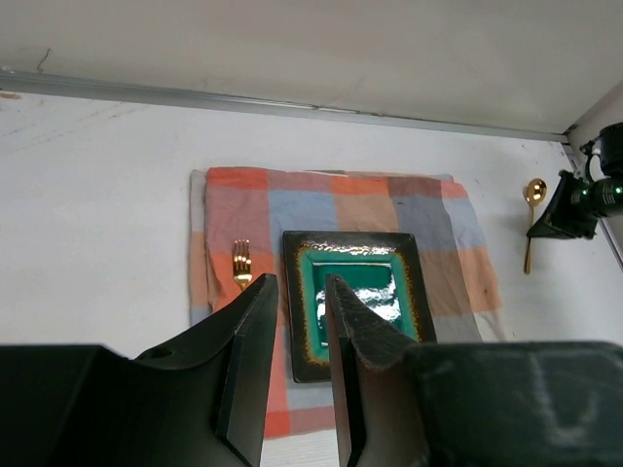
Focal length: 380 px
what depth is the spot at pixel (x=386, y=49) at
(in cm) Just the number. 61.7
The spot at pixel (x=232, y=89) — depth in cm? Just the number. 64.7
Tell me the distance between the spot at pixel (x=69, y=318) and the spot at pixel (x=386, y=49). (in cm) Just the number. 59.8
What depth does the camera see the spot at pixel (x=69, y=318) at in cm? Just the number. 44.3
